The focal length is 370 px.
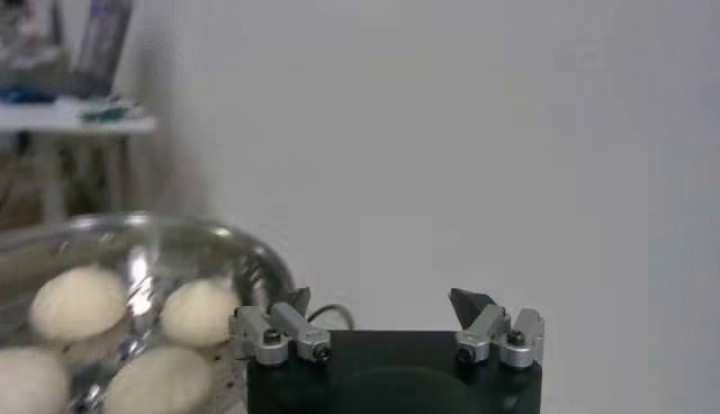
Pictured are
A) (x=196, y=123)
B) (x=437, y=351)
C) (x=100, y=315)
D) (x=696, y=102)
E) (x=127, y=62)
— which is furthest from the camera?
(x=127, y=62)

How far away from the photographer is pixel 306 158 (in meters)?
0.616

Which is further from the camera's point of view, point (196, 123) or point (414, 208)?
point (196, 123)

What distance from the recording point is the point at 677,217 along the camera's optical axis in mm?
280

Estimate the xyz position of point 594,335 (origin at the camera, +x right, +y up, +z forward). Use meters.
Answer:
(0.211, -0.116, 0.334)

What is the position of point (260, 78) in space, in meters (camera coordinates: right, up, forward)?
(-0.194, 0.243, 0.686)

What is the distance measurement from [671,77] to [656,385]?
24.8 cm

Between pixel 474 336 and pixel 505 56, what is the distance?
0.986ft

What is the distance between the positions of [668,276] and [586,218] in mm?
72

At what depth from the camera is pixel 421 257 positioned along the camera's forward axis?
1.533 ft

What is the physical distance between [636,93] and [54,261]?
572 mm

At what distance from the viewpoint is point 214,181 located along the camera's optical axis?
3.007 feet

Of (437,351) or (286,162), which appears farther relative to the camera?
(286,162)

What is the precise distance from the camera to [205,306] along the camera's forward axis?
1.167 feet

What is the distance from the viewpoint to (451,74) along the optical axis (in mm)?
400

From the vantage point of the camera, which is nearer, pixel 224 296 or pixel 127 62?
pixel 224 296

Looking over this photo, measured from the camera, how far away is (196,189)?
1005 millimetres

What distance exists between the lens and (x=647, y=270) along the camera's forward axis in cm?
29.8

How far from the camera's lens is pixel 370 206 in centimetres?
52.1

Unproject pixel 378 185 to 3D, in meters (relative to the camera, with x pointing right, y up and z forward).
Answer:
(0.020, 0.032, 0.504)

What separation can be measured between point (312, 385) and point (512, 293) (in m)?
0.312

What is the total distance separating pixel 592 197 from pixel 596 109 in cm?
7.5

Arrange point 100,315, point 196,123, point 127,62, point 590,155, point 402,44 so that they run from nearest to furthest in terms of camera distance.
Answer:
point 590,155 → point 100,315 → point 402,44 → point 196,123 → point 127,62
